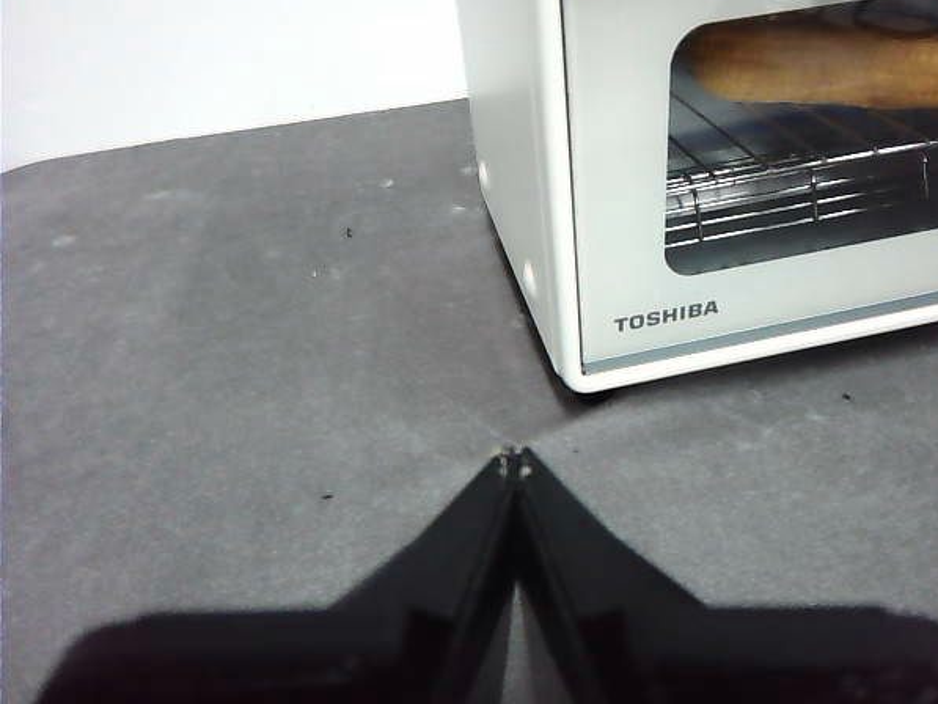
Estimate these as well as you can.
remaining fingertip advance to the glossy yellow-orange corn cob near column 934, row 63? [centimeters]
17.4 cm
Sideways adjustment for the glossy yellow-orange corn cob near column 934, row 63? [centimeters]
right 15.2 cm
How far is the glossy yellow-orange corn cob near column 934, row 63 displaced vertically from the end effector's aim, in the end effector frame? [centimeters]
up 7.0 cm
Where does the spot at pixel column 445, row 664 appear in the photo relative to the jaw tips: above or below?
below
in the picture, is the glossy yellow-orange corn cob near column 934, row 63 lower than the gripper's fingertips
no
